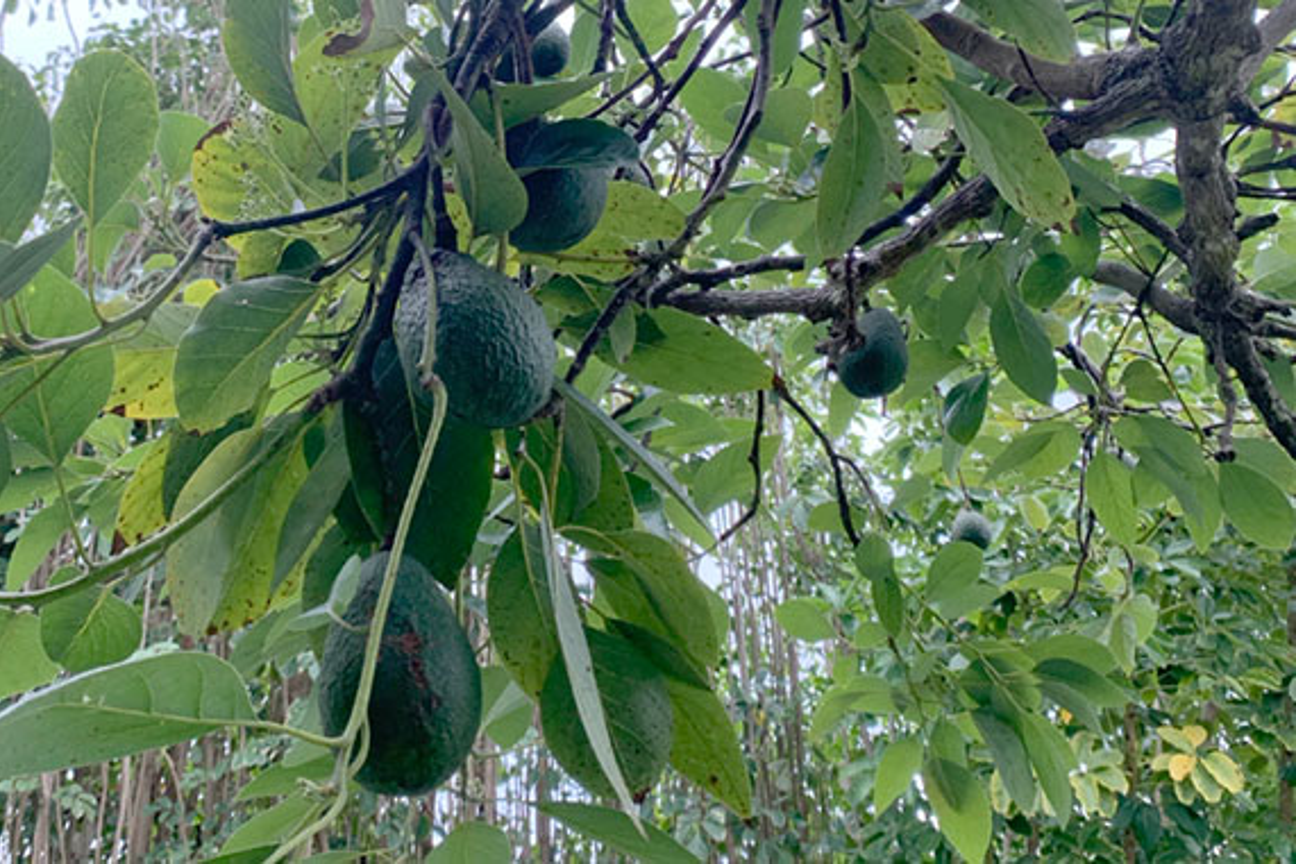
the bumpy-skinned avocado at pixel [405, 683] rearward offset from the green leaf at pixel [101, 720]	84 mm
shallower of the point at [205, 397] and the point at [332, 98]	The point at [205, 397]
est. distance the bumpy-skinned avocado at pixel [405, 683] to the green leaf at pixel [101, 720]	137 mm
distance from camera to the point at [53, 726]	481 mm
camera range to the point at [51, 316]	673 mm
